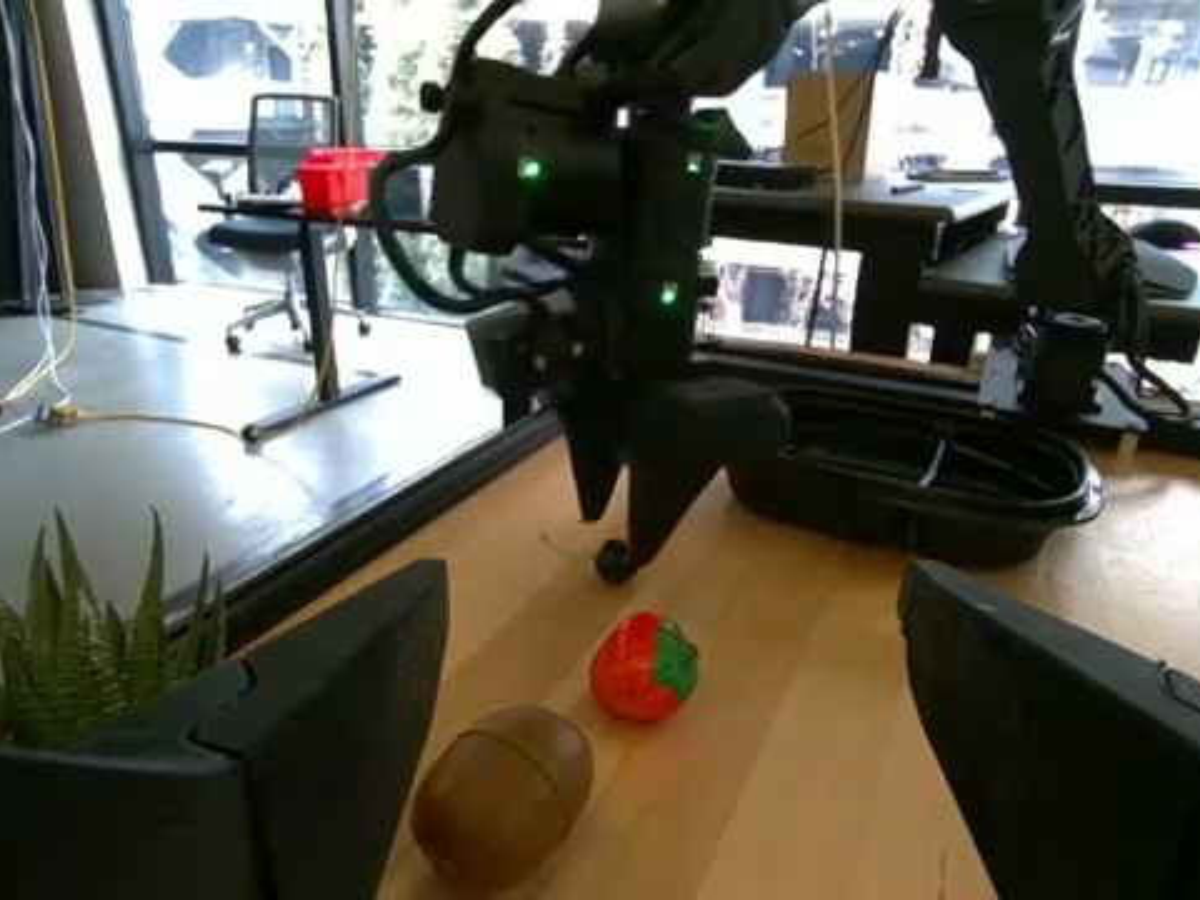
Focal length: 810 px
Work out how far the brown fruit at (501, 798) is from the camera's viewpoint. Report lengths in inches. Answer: Close to 10.0in.
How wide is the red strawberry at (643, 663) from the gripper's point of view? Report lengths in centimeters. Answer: Maybe 4.5cm.
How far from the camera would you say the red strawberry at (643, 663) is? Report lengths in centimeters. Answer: I'd estimate 33.1cm.
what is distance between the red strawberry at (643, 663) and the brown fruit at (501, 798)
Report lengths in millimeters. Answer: Close to 94mm.
